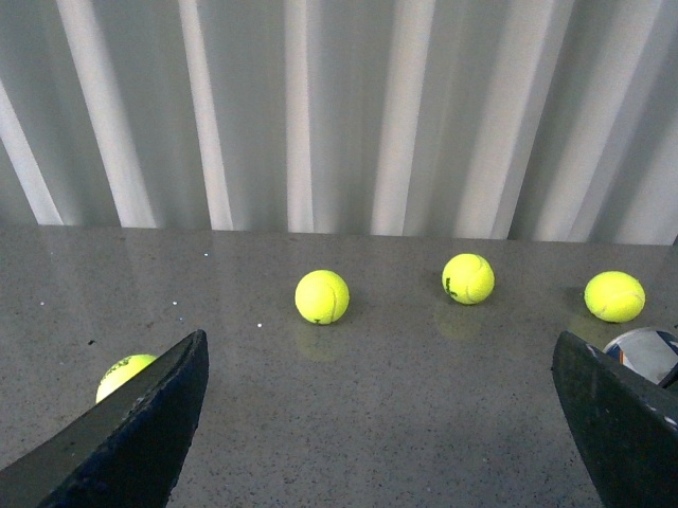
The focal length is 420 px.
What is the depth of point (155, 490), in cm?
7.8
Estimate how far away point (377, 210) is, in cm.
72.7
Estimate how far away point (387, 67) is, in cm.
60.9
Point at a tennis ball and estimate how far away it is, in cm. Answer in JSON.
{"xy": [612, 295], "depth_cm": 53.4}
